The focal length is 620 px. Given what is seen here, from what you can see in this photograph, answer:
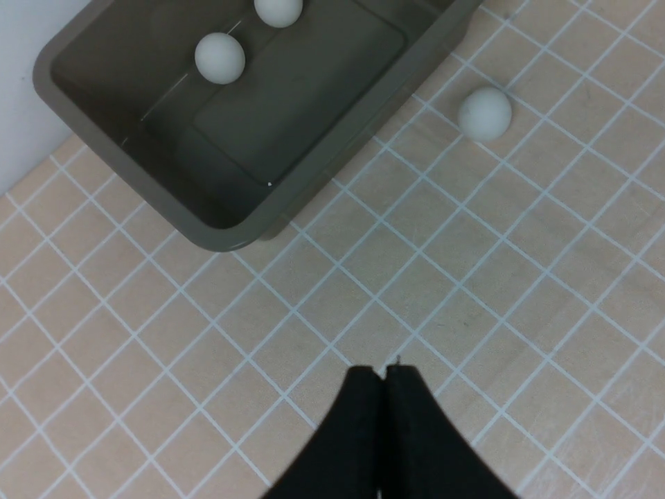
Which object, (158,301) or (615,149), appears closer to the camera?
(615,149)

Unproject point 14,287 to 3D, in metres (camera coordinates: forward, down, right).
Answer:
(0.519, 0.031, -0.253)

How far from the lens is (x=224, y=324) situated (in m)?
0.472

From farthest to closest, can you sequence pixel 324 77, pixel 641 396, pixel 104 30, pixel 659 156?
pixel 324 77, pixel 104 30, pixel 659 156, pixel 641 396

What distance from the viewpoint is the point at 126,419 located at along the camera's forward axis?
0.464m

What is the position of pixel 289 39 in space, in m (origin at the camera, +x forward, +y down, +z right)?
(0.542, -0.180, -0.037)

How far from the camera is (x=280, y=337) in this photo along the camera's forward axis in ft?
1.509

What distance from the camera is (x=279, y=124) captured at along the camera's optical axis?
515 mm

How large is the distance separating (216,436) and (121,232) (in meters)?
0.184

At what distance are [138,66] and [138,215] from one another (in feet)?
0.393

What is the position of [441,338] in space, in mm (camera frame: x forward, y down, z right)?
(435, 63, 77)

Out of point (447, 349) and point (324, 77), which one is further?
point (324, 77)

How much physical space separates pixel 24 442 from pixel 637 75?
0.534m

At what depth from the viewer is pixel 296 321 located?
0.461 metres

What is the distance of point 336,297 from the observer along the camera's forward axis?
1.512 ft

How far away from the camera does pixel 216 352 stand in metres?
0.466

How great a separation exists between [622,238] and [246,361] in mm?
283

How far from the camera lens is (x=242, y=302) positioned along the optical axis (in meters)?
0.475

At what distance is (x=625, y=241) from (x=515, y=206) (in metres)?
0.080

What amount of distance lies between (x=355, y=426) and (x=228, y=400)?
1.243ft

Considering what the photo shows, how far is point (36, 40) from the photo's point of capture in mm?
482

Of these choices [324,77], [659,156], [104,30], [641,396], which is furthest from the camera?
[324,77]
